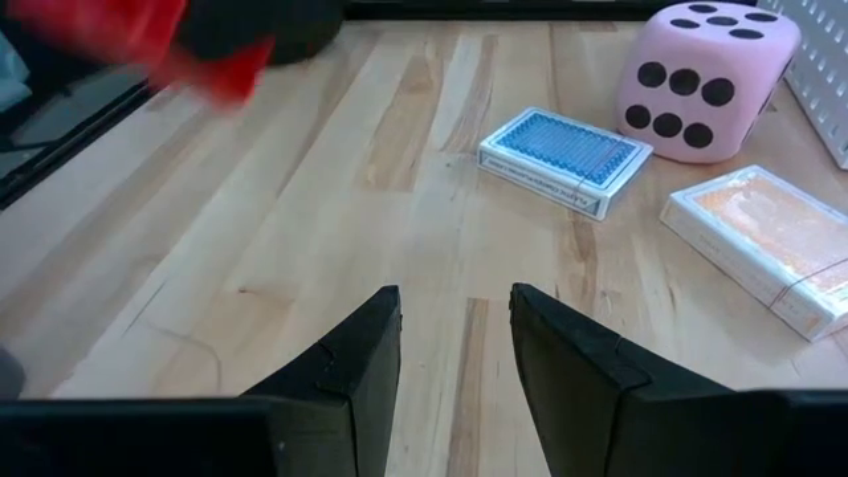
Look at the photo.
<question>If this photo were flipped top-to-bottom, on which side of centre would the flat blue card box near (565, 158) be: right or left?</question>
<answer>right</answer>
<question>On which side should I place a label so it sits over the flat blue card box near (565, 158), left or right?</question>
<answer>right</answer>
<question>After turning this image 90 degrees to the left, is the pink dotted die near (706, 80) in the bottom or top half?</question>
<answer>top</answer>
